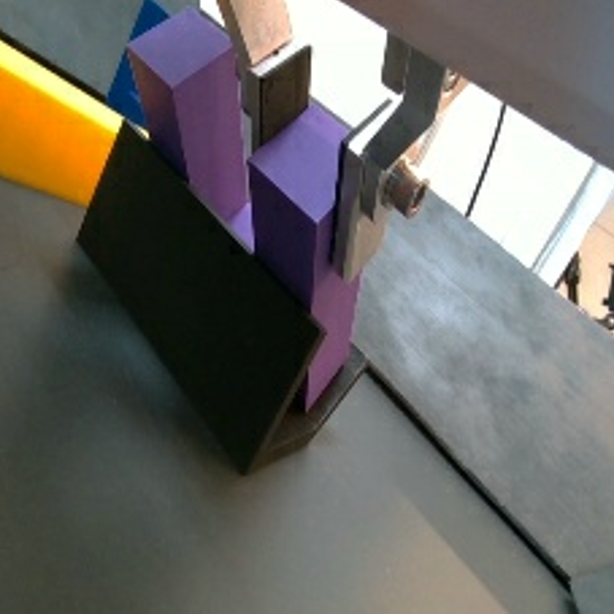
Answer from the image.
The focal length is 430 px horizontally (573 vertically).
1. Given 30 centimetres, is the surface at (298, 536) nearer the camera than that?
Yep.
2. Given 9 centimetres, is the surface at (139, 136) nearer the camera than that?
Nope.
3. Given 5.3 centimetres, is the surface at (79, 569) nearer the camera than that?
Nope.
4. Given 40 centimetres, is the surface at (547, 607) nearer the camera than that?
Yep.
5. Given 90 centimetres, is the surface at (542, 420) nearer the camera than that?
Yep.
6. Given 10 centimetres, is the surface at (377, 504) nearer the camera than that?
Nope.
